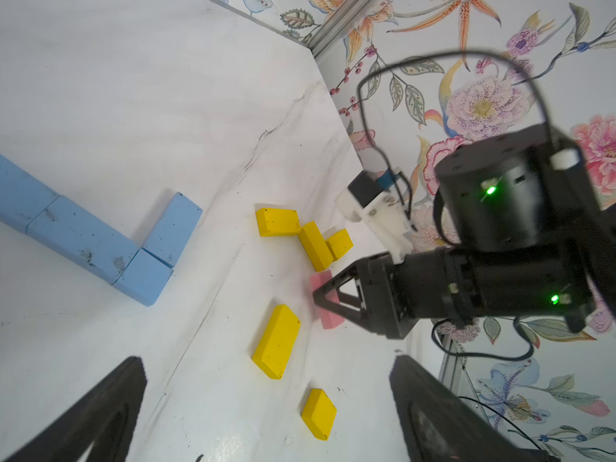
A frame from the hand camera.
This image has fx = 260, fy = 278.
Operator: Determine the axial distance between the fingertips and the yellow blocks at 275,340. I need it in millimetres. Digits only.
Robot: 115
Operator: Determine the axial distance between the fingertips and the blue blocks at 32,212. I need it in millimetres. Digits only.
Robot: 85
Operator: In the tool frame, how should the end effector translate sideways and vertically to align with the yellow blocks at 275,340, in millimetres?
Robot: 6 right, then 119 down
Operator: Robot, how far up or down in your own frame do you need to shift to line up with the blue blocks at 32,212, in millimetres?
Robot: 22 up
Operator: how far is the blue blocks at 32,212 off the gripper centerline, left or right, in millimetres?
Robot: 148 left
